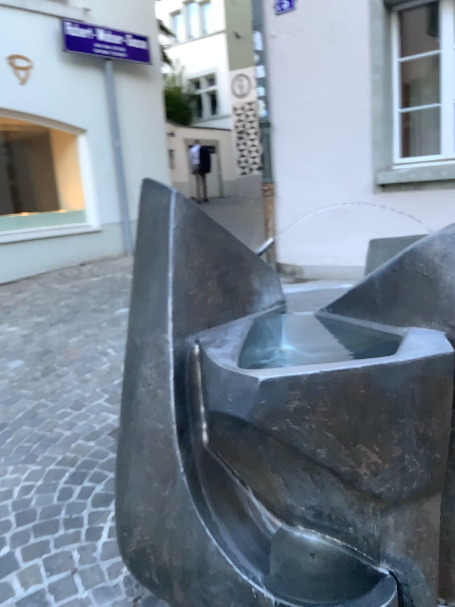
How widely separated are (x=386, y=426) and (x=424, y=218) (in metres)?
3.50

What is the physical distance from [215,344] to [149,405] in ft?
0.74

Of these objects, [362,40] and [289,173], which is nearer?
[362,40]

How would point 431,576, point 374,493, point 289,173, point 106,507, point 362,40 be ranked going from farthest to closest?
1. point 289,173
2. point 362,40
3. point 106,507
4. point 431,576
5. point 374,493

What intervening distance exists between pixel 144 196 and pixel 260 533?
3.09 feet

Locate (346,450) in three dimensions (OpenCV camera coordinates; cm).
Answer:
(25, 32, 106)

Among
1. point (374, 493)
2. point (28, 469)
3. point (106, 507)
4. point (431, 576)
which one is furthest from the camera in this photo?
point (28, 469)

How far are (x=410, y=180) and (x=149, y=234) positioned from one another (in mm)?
3402

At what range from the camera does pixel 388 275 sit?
4.14 feet

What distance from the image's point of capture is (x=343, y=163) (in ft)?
14.8

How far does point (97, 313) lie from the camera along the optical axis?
4.23 metres

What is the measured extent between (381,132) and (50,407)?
3353mm

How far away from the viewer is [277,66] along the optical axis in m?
4.73

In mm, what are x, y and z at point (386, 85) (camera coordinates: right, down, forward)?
(1311, -1734, 4230)

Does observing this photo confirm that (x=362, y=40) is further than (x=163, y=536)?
Yes

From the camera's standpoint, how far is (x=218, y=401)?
3.50 feet

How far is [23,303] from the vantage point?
183 inches

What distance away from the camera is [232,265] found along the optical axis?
58.1 inches

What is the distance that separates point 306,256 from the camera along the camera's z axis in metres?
4.84

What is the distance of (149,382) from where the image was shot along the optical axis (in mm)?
1301

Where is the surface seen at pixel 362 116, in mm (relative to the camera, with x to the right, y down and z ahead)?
(1158, -1537, 4387)

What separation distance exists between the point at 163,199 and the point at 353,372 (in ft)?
2.22

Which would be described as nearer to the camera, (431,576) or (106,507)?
(431,576)
